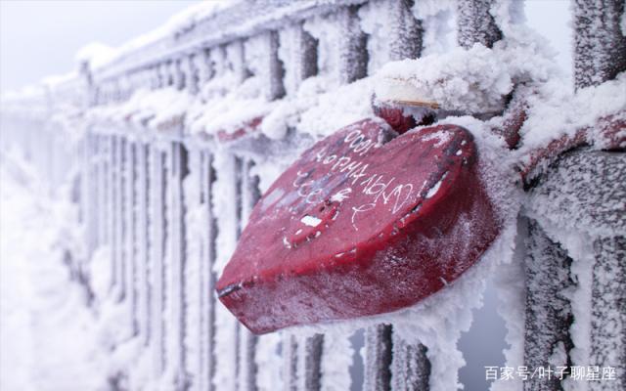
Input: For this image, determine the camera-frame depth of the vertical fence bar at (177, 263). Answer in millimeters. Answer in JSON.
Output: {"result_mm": 439}
